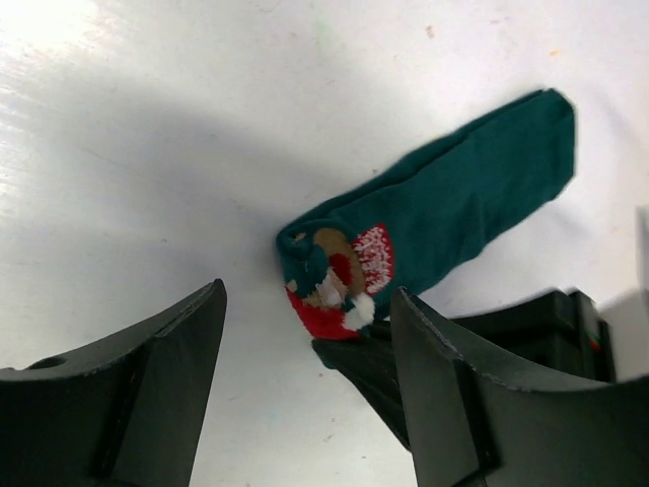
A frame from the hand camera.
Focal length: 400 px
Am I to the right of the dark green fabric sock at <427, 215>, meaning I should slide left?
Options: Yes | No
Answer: No
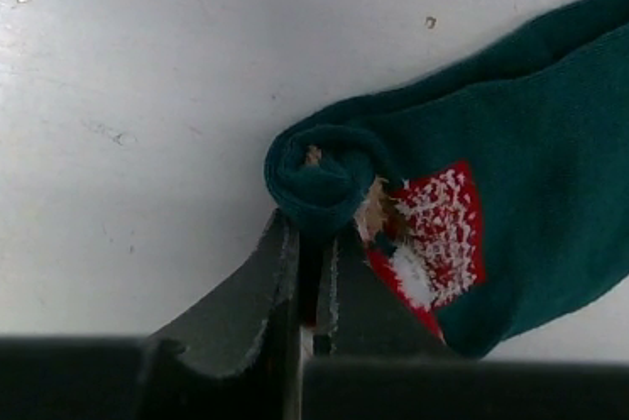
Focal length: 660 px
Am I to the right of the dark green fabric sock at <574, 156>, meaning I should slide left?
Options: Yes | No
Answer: No
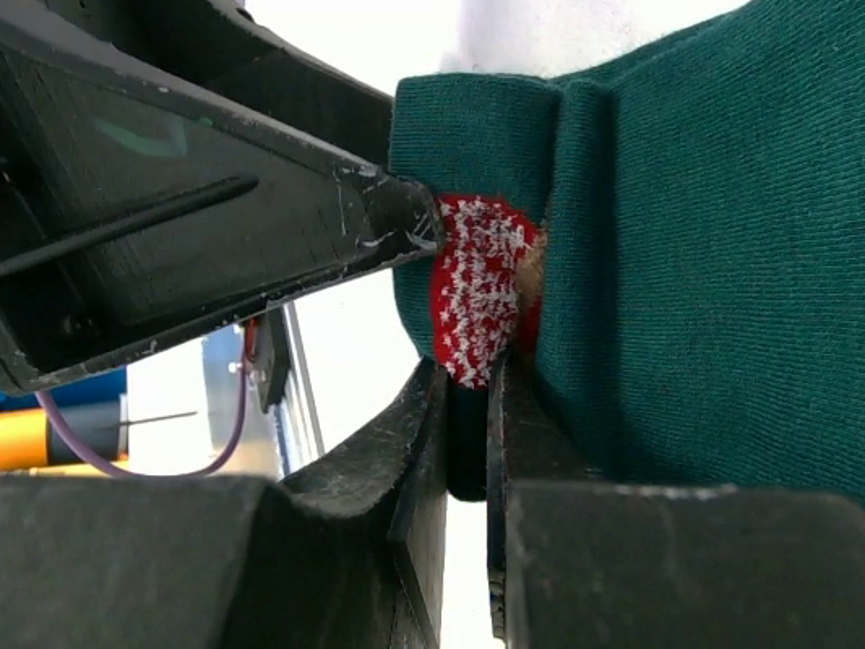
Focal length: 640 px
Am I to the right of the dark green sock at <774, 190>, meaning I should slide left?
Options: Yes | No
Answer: No
